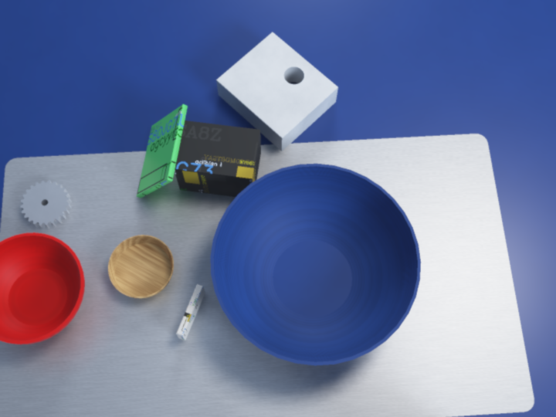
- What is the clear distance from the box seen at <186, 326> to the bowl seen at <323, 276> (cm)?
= 2.6
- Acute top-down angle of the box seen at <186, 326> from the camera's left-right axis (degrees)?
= 70
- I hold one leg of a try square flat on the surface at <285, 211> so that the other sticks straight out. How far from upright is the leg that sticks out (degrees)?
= 46
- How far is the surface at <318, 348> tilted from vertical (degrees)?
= 39
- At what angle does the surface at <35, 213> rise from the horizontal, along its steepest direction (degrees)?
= 0
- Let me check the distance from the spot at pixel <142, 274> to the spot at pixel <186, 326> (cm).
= 7.7
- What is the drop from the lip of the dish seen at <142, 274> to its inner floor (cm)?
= 1.4
